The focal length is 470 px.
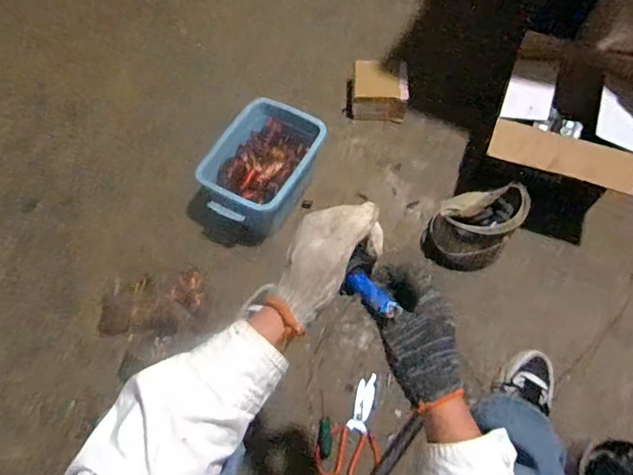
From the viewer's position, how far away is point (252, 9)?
147.1cm

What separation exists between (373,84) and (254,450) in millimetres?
871

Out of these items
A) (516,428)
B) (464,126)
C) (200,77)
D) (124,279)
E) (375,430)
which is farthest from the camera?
(200,77)

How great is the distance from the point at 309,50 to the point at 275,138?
45.5 cm

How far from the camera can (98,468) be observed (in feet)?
1.192

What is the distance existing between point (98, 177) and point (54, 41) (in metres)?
0.600

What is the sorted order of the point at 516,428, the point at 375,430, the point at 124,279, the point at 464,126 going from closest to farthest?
the point at 516,428, the point at 375,430, the point at 124,279, the point at 464,126

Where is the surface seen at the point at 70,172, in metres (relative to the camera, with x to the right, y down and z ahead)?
(-0.624, -0.165, 1.177)

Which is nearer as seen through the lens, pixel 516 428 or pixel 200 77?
pixel 516 428

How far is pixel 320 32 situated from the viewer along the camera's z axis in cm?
139.4

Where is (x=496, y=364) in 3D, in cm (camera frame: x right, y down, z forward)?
(35.1, 24.7, 91.8)

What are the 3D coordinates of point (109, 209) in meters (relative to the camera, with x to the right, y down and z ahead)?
(-0.495, -0.068, 1.110)

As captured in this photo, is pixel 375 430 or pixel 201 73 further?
pixel 201 73

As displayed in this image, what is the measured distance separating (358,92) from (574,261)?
0.629m

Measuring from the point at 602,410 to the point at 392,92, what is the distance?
2.699 ft

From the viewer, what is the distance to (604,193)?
1.038 meters

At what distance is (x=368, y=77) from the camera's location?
3.838ft

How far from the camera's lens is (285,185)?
3.288 ft

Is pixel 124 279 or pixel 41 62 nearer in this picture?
pixel 124 279

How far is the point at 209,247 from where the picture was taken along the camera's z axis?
1.019 metres

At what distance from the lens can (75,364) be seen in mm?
957

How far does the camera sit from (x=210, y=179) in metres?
0.994

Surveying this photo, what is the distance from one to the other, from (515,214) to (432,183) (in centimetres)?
23.4
